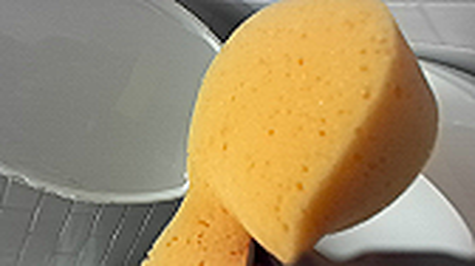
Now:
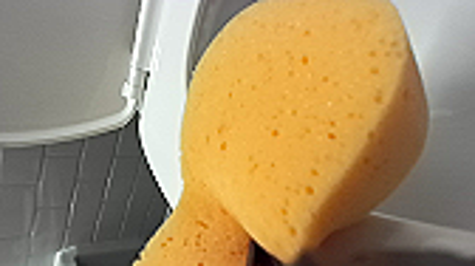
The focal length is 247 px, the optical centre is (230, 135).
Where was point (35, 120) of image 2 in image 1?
[131, 188]
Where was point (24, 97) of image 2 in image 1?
[128, 174]
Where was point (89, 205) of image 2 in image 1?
[127, 237]
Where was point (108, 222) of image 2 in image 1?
[138, 254]
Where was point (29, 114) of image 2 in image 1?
[129, 184]
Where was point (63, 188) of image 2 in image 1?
[113, 220]
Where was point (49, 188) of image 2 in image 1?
[103, 219]
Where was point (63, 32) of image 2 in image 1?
[159, 137]
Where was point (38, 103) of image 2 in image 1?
[135, 178]
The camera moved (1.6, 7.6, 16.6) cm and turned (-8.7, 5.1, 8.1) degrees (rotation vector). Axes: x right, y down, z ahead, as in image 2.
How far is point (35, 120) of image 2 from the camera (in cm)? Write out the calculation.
In image 1: (131, 188)
Lens distortion: small
With the camera's turn undone = (131, 188) rotated by (8.7, -5.1, -8.1) degrees = (114, 166)
Parallax in x = 114 - 35 = 79 px
Pixels from centre = 114 - 230 = -116 px
Depth = (focal length · move right - pixels from centre · move ahead) / parallax = (247 · 1.6 - (-116) · 16.6) / 79 = (395.2 - (-1925.6)) / 79 = 2320.8 / 79 = 29.4 cm
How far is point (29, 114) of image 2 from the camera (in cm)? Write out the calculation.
In image 1: (129, 184)
Lens distortion: small
With the camera's turn undone = (129, 184) rotated by (8.7, -5.1, -8.1) degrees = (111, 163)
Parallax in x = 111 - 29 = 82 px
Pixels from centre = 111 - 230 = -119 px
Depth = (focal length · move right - pixels from centre · move ahead) / parallax = (247 · 1.6 - (-119) · 16.6) / 82 = (395.2 - (-1975.4)) / 82 = 2370.6 / 82 = 28.9 cm
